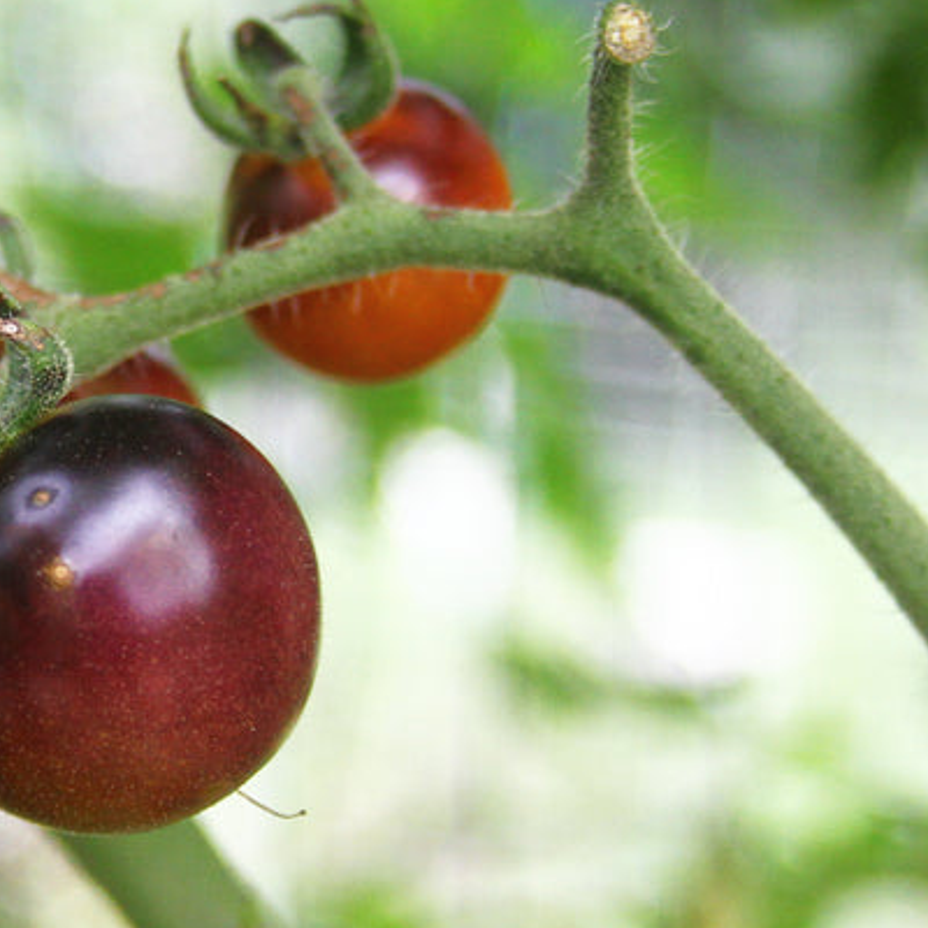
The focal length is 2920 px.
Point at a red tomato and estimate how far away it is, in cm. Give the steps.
Position in the image: (393, 298)
Edges: (321, 372), (444, 93)
Apparent span = sqrt((444 - 321)^2 + (372 - 93)^2) = 305 px
Actual span ≈ 2.7 cm
Distance = focal length * actual span / apparent span = 2920 * 2.7 / 305 = 25.8 cm
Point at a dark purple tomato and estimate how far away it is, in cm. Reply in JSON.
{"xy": [107, 615], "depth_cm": 19.7}
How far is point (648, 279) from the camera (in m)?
0.214
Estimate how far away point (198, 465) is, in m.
0.201
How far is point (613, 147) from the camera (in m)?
0.212
